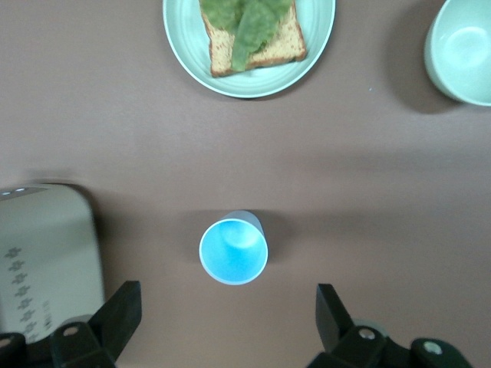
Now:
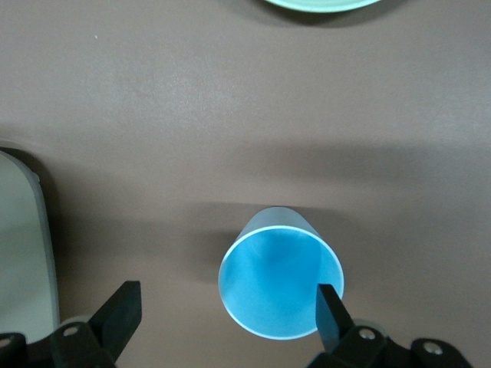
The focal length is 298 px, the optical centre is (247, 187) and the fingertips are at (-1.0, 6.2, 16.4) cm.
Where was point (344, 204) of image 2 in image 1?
[280, 206]
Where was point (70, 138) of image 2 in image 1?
[108, 175]
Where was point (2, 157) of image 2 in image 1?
[64, 189]
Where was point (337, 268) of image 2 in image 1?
[266, 251]
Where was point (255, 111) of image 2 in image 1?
[220, 152]
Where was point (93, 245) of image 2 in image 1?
[125, 242]
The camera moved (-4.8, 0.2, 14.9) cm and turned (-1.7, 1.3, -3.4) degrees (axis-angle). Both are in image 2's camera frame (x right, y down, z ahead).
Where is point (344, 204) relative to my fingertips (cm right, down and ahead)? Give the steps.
Same point in image 1: (280, 206)
Lens distortion: small
Without the rotation = (280, 206) rotated by (1.7, -1.3, 3.4) degrees = (272, 199)
Shift in x = 272 - 344 = -72 px
Pixels from centre = 272 - 247 = 25 px
Depth = (focal length * move right - pixels from centre * move ahead) / shift = (298 * (-4.8) - 25 * 14.9) / (-72) = (-1430.4 - 372.5) / (-72) = -1802.9 / (-72) = 25.0 cm
Right of the camera = (x - centre x) * depth / focal length = (344 - 247) * 25.0 / 298 = 8.1 cm
Down from the camera = (y - centre y) * depth / focal length = (204 - 187) * 25.0 / 298 = 1.4 cm
From the fingertips = (right, down, depth) - fingertips = (8.1, 1.4, 25.0) - (-1.0, 6.2, 16.4) = (9.1, -4.8, 8.6) cm
Between the fingers? no
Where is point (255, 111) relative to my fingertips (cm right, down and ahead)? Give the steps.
Same point in image 1: (220, 152)
Lens distortion: small
Without the rotation = (220, 152) rotated by (1.7, -1.3, 3.4) degrees = (215, 141)
Shift in x = 215 - 255 = -40 px
Pixels from centre = 215 - 247 = -32 px
Depth = (focal length * move right - pixels from centre * move ahead) / shift = (298 * (-4.8) - (-32) * 14.9) / (-40) = (-1430.4 - (-476.8)) / (-40) = -953.6 / (-40) = 23.8 cm
Right of the camera = (x - centre x) * depth / focal length = (255 - 247) * 23.8 / 298 = 0.6 cm
Down from the camera = (y - centre y) * depth / focal length = (111 - 187) * 23.8 / 298 = -6.1 cm
From the fingertips = (right, down, depth) - fingertips = (0.6, -6.1, 23.8) - (-1.0, 6.2, 16.4) = (1.6, -12.3, 7.4) cm
Between the fingers? no
